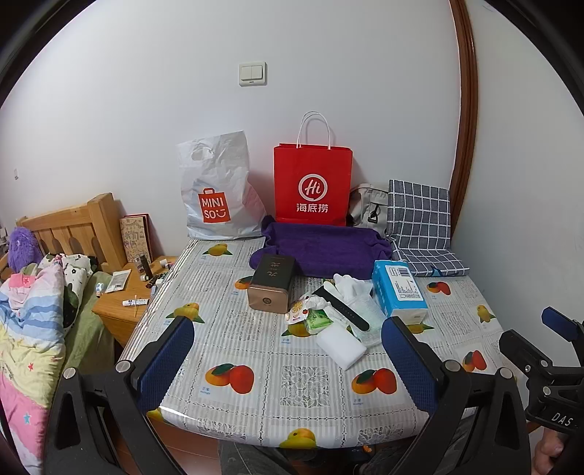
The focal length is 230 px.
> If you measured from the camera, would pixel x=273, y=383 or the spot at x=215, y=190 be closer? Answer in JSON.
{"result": "pixel x=273, y=383"}
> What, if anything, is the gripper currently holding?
The gripper is not holding anything.
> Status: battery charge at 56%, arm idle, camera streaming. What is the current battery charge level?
The battery charge is at 56%.
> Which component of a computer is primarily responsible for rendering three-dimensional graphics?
The graphics processing unit (GPU)
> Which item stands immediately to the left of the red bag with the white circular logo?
A white plastic bag with an orange H&M logo stands immediately to its left.
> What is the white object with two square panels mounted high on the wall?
A light switch
